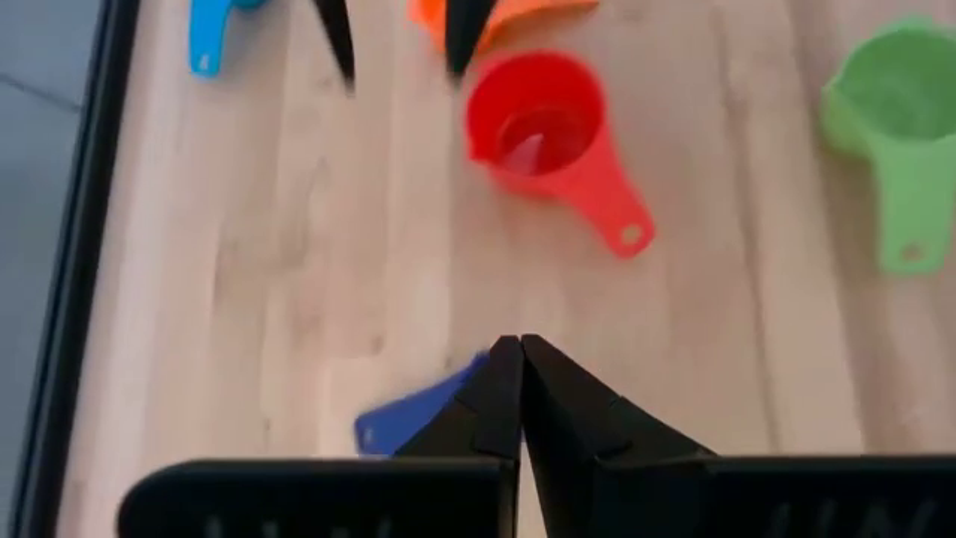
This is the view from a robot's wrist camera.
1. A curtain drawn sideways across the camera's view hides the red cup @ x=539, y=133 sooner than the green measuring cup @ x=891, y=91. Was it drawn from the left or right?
left
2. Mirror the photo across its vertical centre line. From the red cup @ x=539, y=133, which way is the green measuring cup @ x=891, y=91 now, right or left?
left
